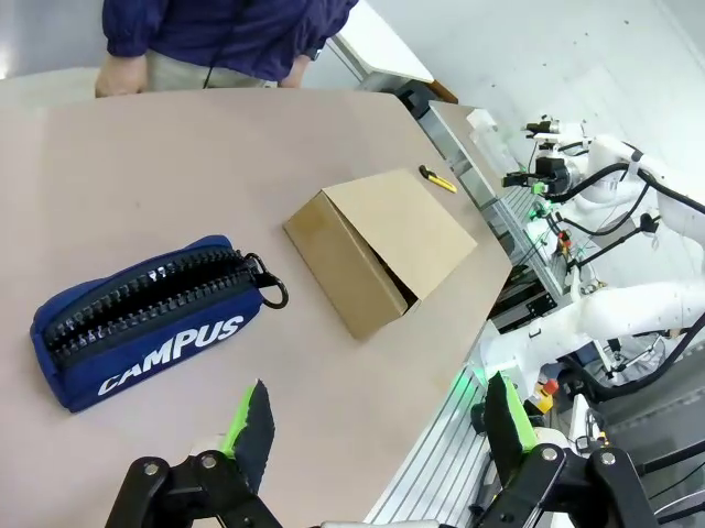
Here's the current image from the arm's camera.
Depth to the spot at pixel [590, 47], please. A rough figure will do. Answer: 95 in
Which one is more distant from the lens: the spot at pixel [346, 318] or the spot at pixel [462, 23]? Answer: The spot at pixel [462, 23]
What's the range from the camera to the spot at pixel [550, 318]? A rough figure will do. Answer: 35 in
